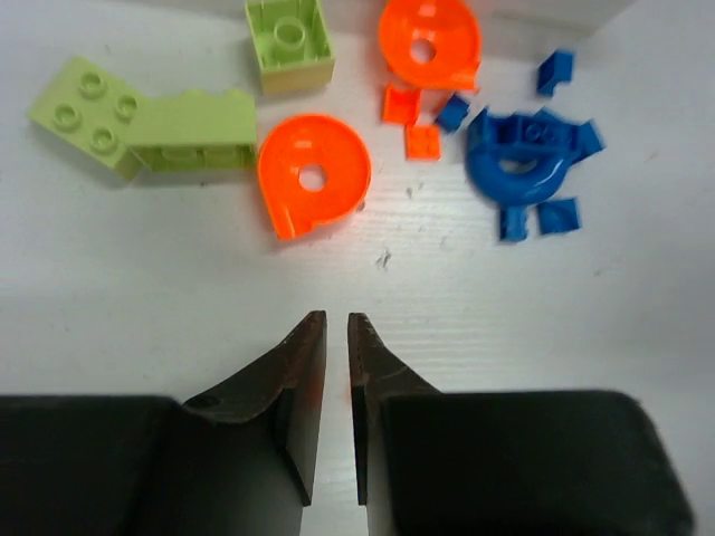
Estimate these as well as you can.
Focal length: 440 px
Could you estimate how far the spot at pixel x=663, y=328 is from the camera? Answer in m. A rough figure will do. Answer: 0.22 m
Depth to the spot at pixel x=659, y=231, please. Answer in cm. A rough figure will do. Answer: 23 cm
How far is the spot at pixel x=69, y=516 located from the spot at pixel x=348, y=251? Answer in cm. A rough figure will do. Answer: 17 cm
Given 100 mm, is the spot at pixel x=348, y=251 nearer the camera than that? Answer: no
